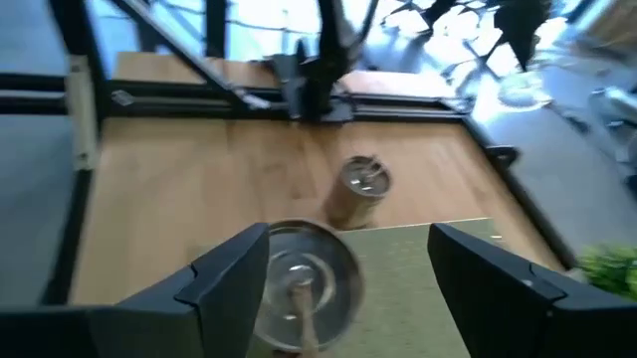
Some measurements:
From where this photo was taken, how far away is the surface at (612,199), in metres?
Approx. 2.154 m
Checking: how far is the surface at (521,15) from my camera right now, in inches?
Approx. 14.0 in
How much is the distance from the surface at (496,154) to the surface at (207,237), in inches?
Approx. 23.5 in
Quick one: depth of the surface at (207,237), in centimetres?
Approx. 42.9 cm
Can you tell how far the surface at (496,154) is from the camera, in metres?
Approx. 0.687 m
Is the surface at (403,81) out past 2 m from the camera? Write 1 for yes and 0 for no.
0
